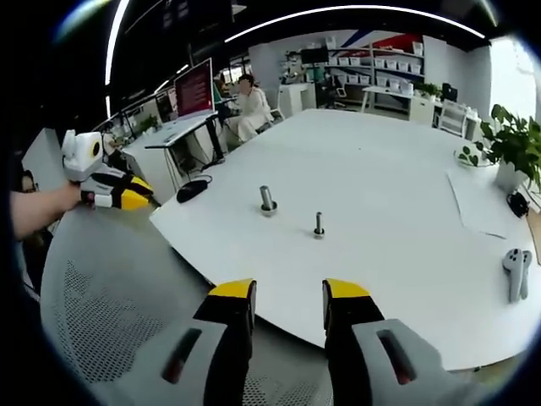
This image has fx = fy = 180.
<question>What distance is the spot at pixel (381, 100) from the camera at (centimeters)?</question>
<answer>373.0</answer>
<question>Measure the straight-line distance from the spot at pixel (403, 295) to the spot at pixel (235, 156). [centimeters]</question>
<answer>68.6</answer>
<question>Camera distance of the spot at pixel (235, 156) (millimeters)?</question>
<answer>676</answer>
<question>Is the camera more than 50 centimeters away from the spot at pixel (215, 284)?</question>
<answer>No.</answer>
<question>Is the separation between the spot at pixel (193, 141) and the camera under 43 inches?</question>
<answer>No.</answer>
